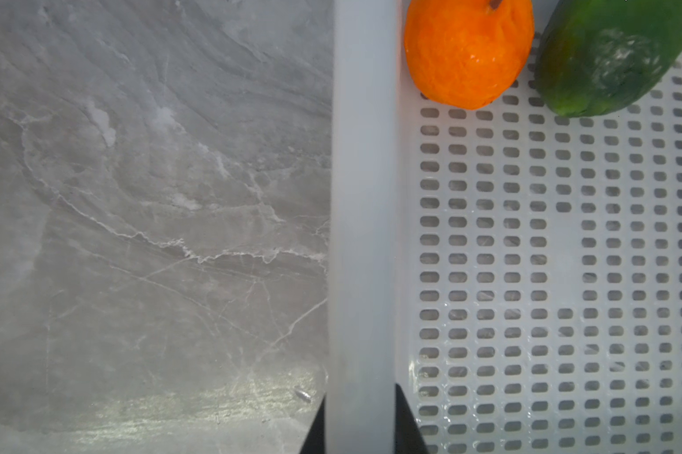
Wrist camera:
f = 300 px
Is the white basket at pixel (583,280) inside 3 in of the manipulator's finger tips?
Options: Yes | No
No
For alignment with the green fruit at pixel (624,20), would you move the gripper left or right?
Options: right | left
right
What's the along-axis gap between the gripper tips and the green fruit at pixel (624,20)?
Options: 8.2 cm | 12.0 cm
8.2 cm
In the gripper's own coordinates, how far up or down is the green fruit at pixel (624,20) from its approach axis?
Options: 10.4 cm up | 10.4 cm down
10.4 cm up
